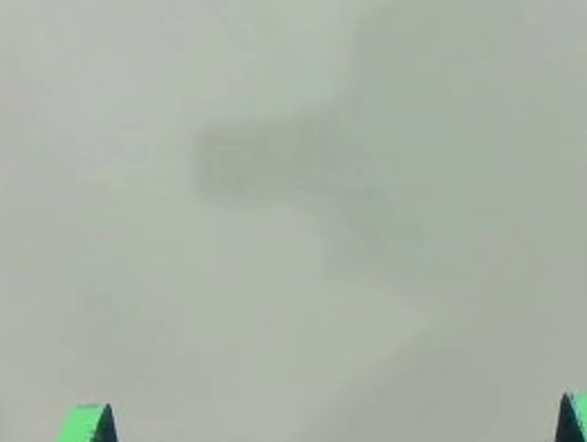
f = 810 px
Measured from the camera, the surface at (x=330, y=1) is 31.8 cm away.
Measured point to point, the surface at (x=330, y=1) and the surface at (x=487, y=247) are 12.5 cm apart.
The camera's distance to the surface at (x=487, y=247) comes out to 34.7 cm.
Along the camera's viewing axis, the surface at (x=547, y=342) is 36.0 cm out.
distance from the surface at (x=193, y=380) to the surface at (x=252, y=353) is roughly 2.9 cm
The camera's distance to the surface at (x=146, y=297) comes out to 34.3 cm.
